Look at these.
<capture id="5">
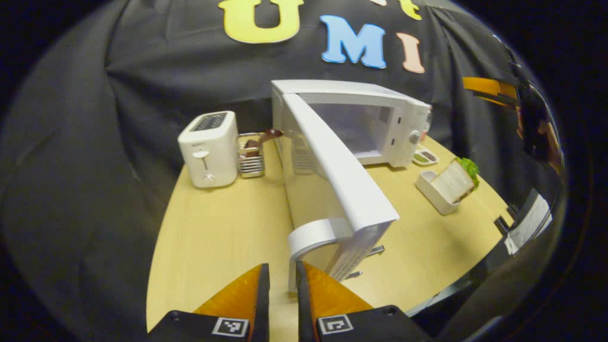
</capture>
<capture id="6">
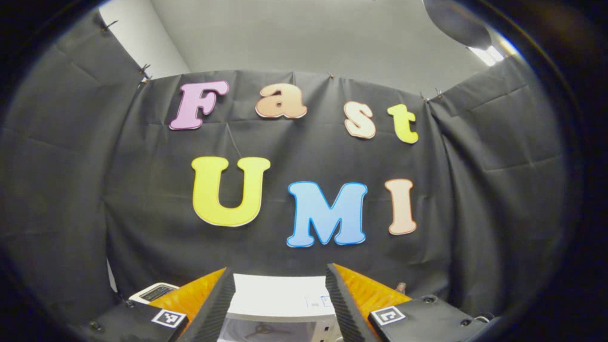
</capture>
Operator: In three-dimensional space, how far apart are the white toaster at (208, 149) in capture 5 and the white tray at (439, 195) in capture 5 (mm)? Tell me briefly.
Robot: Close to 622 mm.
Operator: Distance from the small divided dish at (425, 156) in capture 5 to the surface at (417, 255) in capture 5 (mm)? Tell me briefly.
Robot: Around 515 mm, point to point.
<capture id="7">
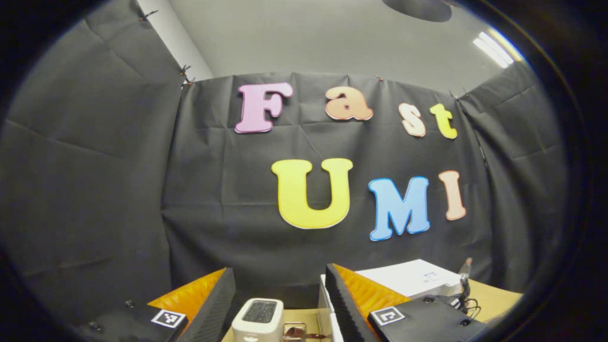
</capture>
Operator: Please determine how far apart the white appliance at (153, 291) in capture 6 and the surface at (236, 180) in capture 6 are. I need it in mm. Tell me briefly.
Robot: 630 mm or so.
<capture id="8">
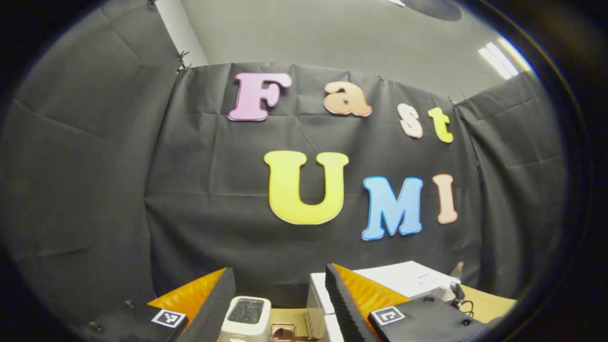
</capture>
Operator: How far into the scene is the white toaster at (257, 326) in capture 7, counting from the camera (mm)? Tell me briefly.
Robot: The depth is 347 mm.
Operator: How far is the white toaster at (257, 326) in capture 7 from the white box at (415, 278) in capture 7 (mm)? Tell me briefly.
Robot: Just about 503 mm.
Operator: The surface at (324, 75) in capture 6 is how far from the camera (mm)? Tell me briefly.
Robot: 1016 mm.
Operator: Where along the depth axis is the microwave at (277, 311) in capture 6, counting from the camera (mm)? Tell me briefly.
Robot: 339 mm or so.
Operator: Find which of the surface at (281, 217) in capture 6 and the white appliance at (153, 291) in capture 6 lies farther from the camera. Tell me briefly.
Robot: That would be the surface at (281, 217) in capture 6.
